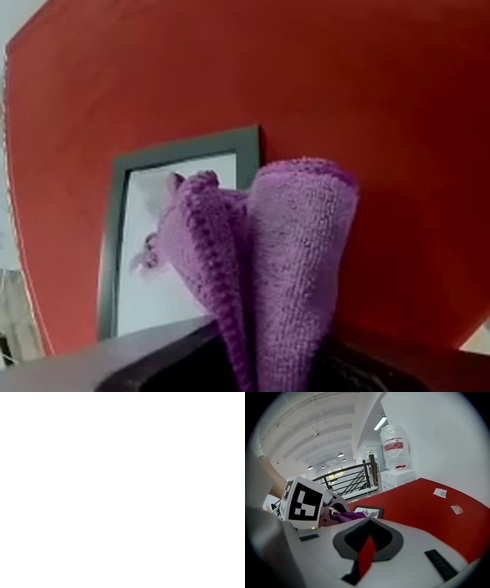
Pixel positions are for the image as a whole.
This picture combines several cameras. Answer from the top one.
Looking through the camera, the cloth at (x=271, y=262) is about 0.091 meters away.
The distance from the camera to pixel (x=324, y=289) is 0.085 meters.
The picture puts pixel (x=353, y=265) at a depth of 0.131 meters.
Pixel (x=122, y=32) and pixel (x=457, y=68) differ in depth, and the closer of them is pixel (x=457, y=68).
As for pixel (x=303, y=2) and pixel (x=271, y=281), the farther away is pixel (x=303, y=2).
